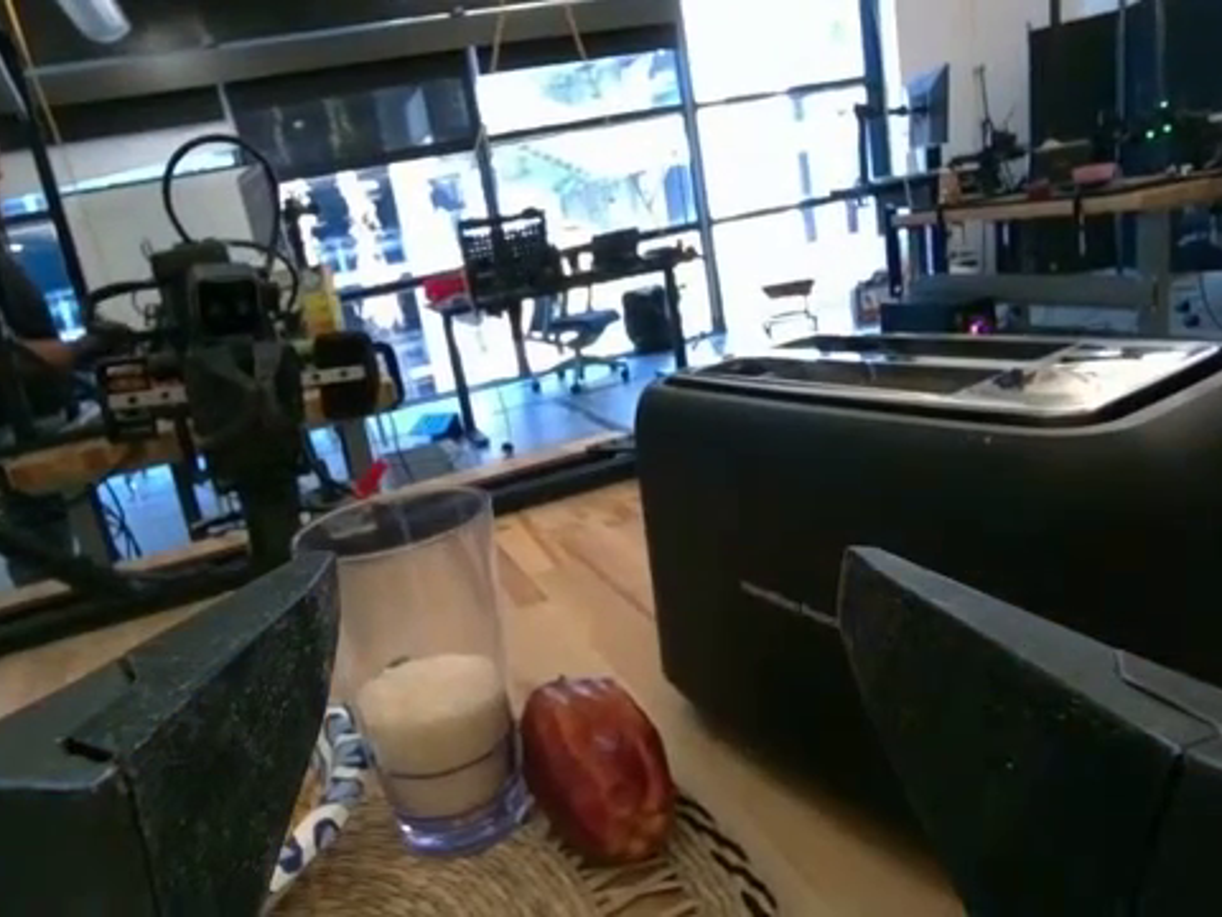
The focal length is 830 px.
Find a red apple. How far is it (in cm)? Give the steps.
Location: (594, 750)
Endpoints: (569, 679), (623, 862)
Size in the image = √((623 - 569)² + (862 - 679)²) = 191 px
Physical size ≈ 7.5 cm
Distance from the camera = focal length · physical size / size in the image = 830 · 7.5 / 191 = 32.6 cm
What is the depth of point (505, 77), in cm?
418.7
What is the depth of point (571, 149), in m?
4.32
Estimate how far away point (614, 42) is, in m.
4.26
